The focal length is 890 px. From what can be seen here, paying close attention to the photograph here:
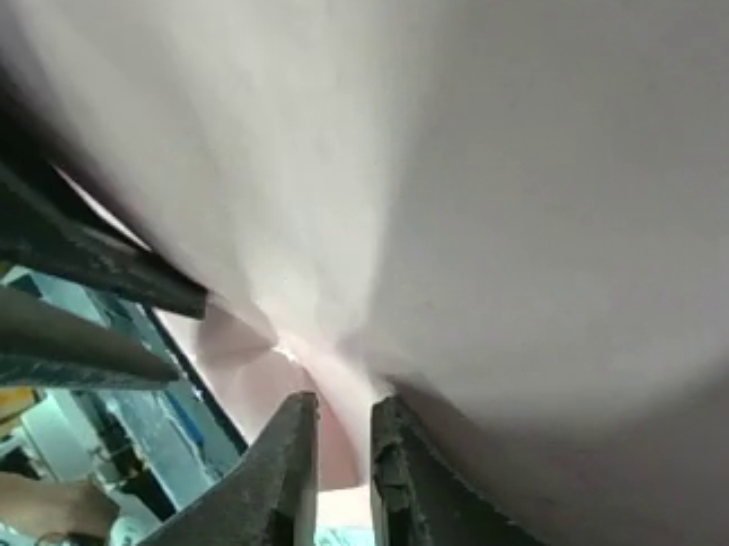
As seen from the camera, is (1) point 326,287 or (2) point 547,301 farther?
(1) point 326,287

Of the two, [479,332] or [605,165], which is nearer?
[605,165]

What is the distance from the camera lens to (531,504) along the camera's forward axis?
0.123 meters

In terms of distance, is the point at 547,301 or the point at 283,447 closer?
the point at 547,301

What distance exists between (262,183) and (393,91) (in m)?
0.049

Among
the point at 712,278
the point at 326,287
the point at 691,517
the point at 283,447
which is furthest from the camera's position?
the point at 326,287

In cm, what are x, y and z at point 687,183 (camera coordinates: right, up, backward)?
(2.5, 0.7, -6.9)

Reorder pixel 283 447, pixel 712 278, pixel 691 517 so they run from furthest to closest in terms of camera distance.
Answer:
pixel 283 447 → pixel 691 517 → pixel 712 278

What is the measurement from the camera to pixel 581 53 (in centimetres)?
7.1

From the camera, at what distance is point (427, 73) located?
0.088 meters

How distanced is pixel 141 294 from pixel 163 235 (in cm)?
2.1

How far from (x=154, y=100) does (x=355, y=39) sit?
7.0 centimetres

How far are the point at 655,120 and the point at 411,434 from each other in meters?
0.065

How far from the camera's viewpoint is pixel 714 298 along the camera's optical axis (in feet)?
0.242

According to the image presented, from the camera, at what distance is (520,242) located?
91 mm

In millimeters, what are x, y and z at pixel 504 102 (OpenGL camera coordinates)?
(13, 15, -81)

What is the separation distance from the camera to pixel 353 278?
0.131m

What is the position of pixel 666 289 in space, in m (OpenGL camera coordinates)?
(0.026, -0.002, -0.078)

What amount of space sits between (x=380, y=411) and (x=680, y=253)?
6.9 cm

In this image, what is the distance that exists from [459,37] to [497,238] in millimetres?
22

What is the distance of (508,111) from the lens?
81 millimetres

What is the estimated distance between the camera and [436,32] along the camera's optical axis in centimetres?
8.3

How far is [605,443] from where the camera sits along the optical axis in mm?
99
